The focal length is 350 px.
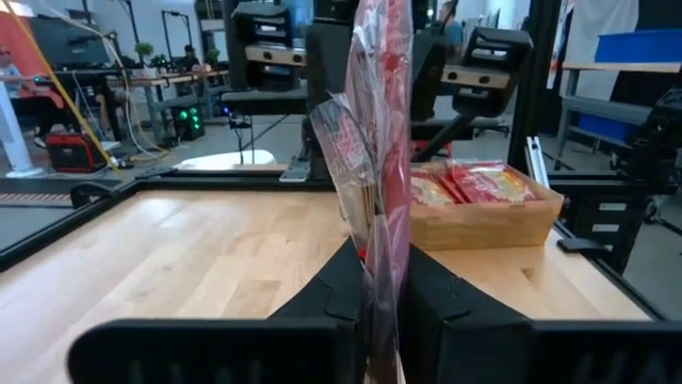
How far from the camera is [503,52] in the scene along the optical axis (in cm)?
21.0

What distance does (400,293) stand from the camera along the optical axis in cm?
7.9

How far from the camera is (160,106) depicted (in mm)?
4392

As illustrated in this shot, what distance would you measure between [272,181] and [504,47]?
52.6cm

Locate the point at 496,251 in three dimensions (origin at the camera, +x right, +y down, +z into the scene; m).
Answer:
(0.201, 0.073, 0.456)

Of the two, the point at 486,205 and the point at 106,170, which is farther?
the point at 106,170

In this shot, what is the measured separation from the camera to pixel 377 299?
0.271ft

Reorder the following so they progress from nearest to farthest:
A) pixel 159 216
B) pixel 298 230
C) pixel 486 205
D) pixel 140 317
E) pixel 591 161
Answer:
pixel 140 317, pixel 486 205, pixel 298 230, pixel 159 216, pixel 591 161

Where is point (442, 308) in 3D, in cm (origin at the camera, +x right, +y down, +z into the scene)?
(1.8, 2.0, 6.2)

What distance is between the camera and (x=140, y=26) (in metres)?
4.681

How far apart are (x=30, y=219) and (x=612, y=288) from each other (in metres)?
3.379

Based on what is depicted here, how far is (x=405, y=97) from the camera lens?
0.088m

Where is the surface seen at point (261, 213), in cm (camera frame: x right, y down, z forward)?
(-13.8, 3.0, 57.9)

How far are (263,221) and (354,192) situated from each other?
0.477 m

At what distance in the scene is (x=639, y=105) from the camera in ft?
9.500

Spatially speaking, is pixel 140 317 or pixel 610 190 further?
pixel 610 190

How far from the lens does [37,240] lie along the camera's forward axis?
18.69 inches

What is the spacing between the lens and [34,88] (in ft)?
11.274

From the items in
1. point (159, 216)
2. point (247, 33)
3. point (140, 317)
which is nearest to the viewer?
point (247, 33)

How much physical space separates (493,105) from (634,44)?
3.273 m

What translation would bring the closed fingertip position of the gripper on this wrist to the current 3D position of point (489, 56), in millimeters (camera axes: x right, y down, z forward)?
(80, -105, 103)

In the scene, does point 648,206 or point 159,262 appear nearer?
point 159,262

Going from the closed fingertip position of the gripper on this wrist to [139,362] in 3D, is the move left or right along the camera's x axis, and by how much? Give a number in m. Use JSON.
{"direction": "left", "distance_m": 0.031}

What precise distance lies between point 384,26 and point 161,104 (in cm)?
503.8

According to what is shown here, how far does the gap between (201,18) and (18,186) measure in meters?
3.351

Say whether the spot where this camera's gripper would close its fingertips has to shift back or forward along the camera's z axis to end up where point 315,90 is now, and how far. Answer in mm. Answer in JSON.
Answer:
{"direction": "forward", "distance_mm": 105}

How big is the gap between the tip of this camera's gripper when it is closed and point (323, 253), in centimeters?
35.5
